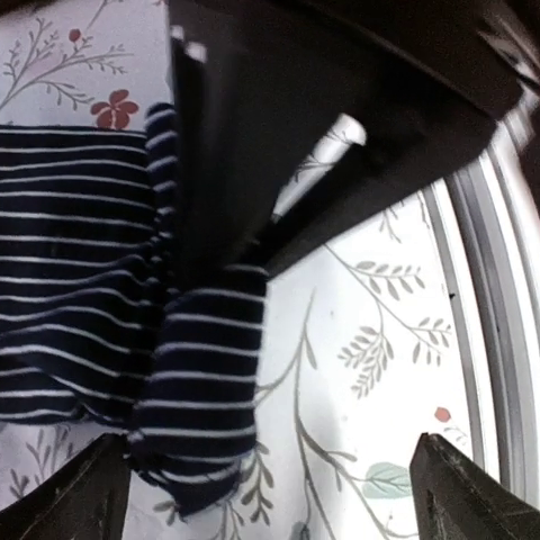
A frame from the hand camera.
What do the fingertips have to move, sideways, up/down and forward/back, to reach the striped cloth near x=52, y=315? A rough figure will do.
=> 0.06 meters left, 0.04 meters up, 0.01 meters forward.
